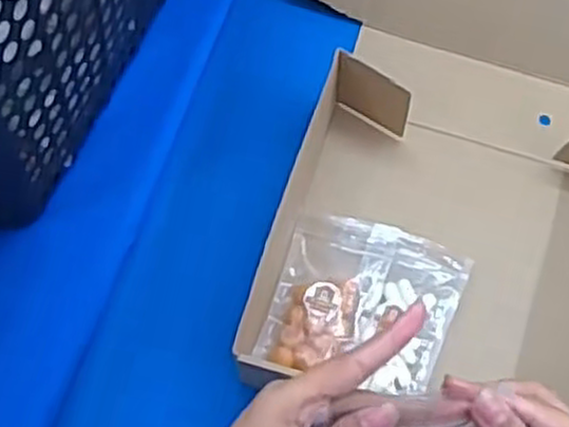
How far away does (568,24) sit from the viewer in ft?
2.766

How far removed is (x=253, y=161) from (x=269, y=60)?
4.36 inches

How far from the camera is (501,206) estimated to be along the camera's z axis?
2.602 ft

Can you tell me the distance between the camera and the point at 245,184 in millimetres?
809

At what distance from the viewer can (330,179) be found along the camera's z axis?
792 millimetres

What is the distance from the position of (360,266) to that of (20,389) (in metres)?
0.324

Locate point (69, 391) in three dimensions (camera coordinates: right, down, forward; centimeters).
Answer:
(-18.9, 15.6, 70.3)

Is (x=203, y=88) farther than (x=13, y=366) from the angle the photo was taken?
Yes

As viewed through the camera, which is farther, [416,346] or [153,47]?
[153,47]

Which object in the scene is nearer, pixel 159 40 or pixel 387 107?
pixel 387 107

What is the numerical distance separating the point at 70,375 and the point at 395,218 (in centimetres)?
34.0

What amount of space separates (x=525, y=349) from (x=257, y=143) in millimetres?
328

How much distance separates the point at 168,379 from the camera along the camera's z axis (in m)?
0.715

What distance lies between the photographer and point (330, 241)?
2.540 ft

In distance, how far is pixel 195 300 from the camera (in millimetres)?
748

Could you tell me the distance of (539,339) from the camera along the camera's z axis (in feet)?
2.400

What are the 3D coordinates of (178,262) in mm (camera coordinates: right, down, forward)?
(-100, 47, 761)

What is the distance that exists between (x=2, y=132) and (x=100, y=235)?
175 millimetres

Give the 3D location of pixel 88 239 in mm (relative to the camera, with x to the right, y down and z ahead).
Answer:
(-183, 24, 746)

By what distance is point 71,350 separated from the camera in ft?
2.348

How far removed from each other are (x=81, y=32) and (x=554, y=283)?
0.484 m
